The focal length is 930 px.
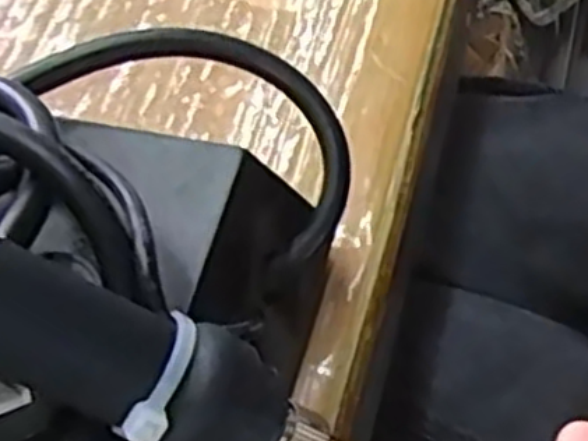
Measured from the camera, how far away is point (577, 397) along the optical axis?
368 millimetres

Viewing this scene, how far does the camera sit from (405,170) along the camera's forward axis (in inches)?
9.67

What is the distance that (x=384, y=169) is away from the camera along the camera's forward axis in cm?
24.5

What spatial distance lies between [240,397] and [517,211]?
0.925ft

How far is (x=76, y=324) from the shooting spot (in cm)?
14.3

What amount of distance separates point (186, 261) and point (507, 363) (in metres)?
0.227

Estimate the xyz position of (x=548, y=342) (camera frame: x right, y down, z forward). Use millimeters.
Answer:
(109, 52, 383)

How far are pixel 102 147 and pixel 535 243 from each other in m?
0.255

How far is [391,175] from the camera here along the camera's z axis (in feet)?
0.802

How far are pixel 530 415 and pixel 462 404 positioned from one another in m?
0.028

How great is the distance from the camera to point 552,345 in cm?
38.2

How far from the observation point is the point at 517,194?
1.336 ft

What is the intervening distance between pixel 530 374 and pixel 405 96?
16.6 cm

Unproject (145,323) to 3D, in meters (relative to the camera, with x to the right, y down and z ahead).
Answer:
(-0.022, 0.016, 0.149)

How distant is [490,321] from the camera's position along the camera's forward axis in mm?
390

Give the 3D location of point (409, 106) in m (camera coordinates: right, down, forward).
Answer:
(0.032, -0.031, 0.253)

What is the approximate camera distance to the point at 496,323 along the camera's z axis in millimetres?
390
